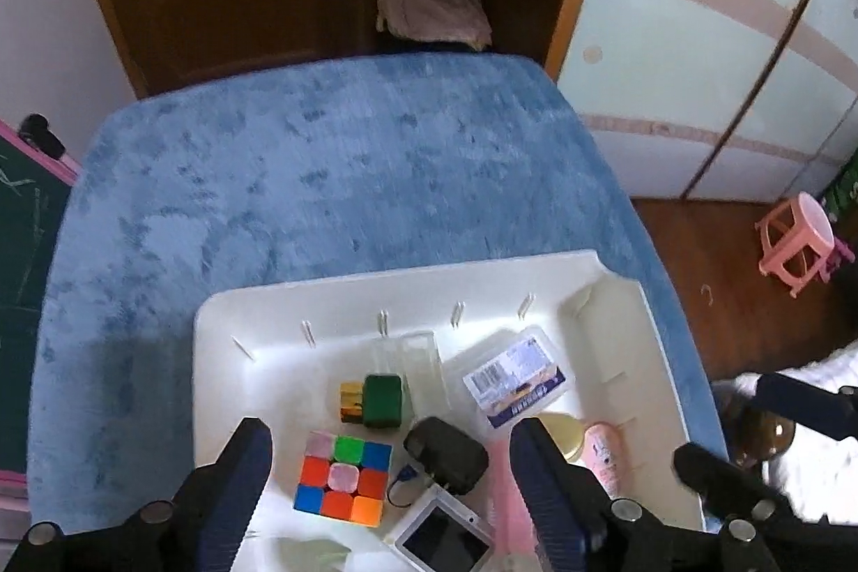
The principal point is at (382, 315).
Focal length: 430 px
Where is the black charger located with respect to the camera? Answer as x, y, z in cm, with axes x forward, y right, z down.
(28.1, 4.1, 9.5)
